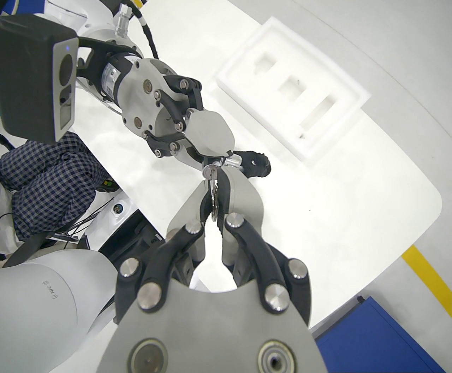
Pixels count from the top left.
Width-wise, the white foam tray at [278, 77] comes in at 21.3 centimeters.
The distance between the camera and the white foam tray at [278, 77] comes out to 39.2 centimeters.
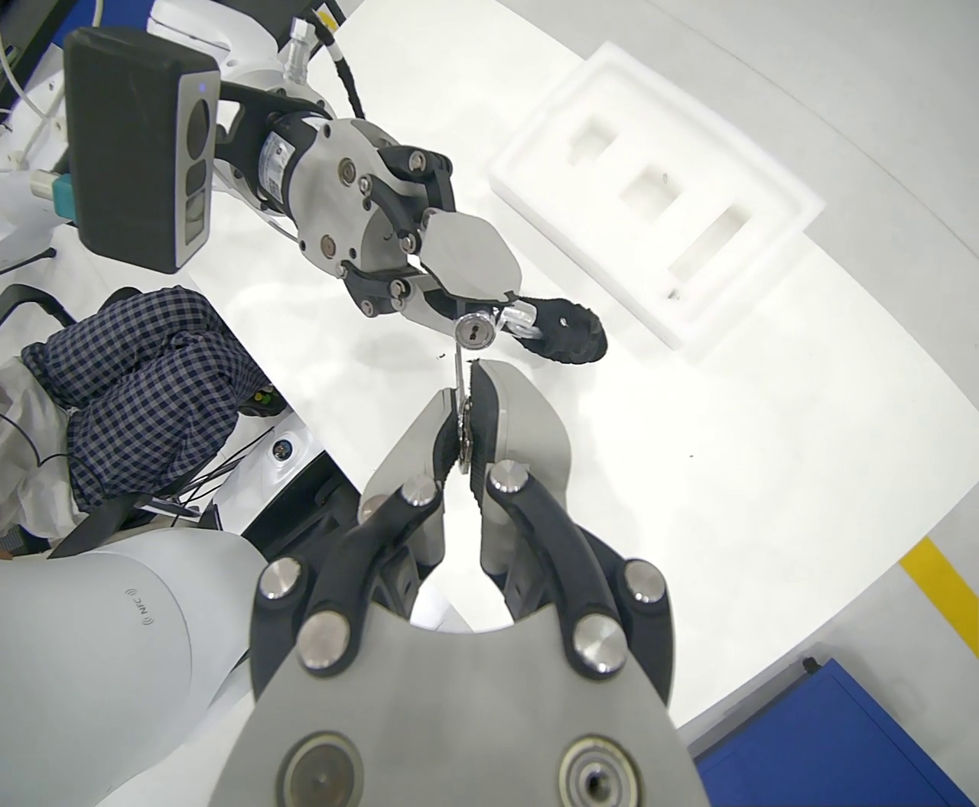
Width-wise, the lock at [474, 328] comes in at 1.8 centimeters.
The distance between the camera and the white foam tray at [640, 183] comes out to 39.2 centimeters.
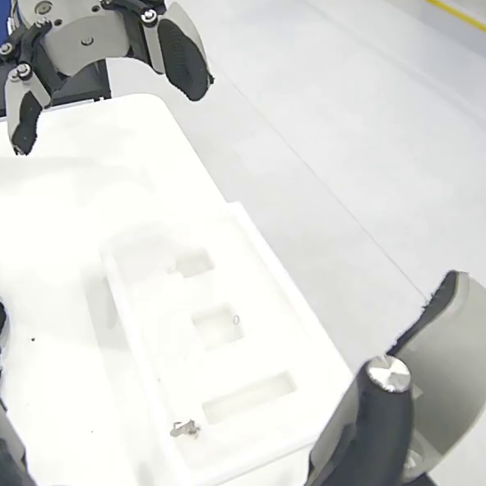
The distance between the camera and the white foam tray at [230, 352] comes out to 42.0 centimeters.
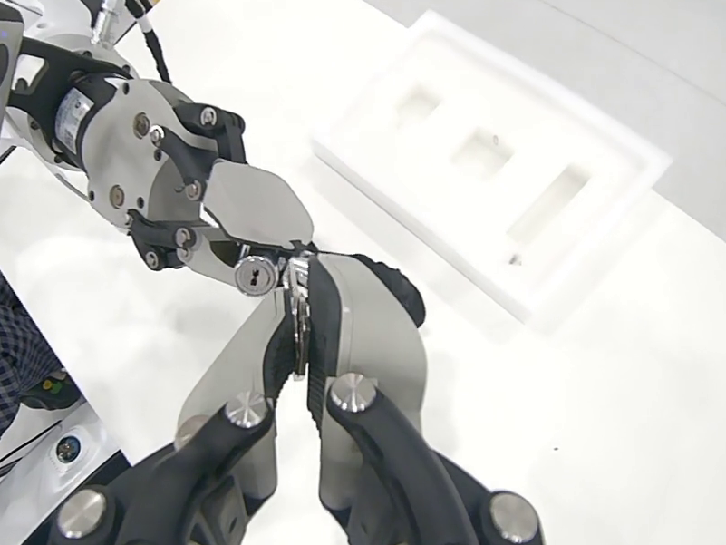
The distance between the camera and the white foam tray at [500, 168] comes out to 43.6 centimeters.
